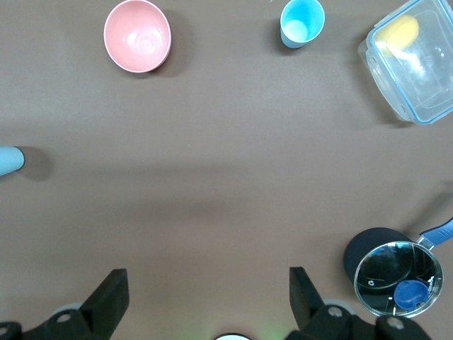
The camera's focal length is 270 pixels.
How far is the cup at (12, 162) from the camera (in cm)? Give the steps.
Actual span ≈ 5.6 cm
Endpoints: (12, 146), (12, 171)
Span in the image = 171 − 146 = 25 px
Distance from the camera = focal length × actual span / span in the image = 270 × 5.6 / 25 = 60.5 cm
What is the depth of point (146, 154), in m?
0.619
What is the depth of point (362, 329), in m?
0.100
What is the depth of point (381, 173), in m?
0.585
